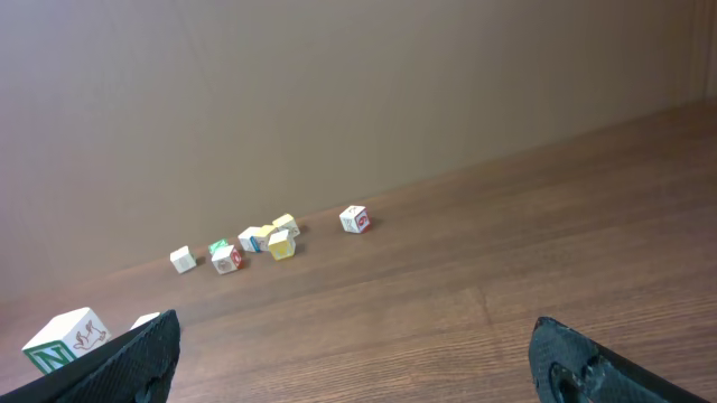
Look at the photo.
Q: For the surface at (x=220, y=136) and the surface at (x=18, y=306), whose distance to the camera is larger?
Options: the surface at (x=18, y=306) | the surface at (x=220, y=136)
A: the surface at (x=18, y=306)
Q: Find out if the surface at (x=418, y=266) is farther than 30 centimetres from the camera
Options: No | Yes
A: Yes
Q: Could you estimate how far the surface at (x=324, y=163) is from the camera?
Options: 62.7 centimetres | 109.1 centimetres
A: 62.7 centimetres
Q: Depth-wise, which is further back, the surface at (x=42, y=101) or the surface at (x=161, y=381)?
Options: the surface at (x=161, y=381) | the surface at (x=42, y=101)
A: the surface at (x=42, y=101)
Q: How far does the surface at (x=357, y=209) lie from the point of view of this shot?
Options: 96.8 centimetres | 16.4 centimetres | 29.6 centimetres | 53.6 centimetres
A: 53.6 centimetres
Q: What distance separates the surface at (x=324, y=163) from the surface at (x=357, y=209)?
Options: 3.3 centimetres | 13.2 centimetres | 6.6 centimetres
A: 13.2 centimetres
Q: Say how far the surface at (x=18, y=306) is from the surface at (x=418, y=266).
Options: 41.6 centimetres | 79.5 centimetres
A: 79.5 centimetres
